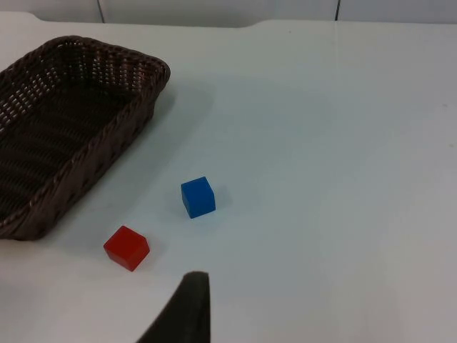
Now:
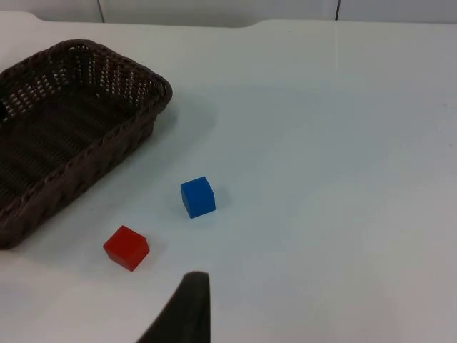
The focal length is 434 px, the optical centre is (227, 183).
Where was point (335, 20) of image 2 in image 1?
[335, 20]
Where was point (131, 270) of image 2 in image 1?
[132, 270]
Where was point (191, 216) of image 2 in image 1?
[191, 217]
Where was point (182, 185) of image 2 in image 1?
[182, 185]
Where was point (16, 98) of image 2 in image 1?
[15, 99]
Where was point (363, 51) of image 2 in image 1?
[363, 51]
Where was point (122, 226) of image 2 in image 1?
[122, 227]
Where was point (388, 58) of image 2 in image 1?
[388, 59]
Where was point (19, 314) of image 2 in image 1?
[19, 315]
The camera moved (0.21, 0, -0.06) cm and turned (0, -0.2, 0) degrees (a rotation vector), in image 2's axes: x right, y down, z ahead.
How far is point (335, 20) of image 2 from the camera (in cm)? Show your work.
Same point in image 1: (335, 20)
Lens distortion: small
Without the rotation = (335, 20) rotated by (0, 0.2, 0) degrees = (337, 20)
Disparity in x = 337 - 335 = 2 px, too small to triangulate
Depth ≈ 71.5 cm
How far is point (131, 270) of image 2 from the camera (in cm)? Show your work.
Same point in image 1: (132, 270)
Lens distortion: small
Without the rotation = (132, 270) rotated by (0, 0.2, 0) degrees = (134, 270)
Disparity in x = 134 - 131 = 3 px, too small to triangulate
Depth ≈ 43.4 cm
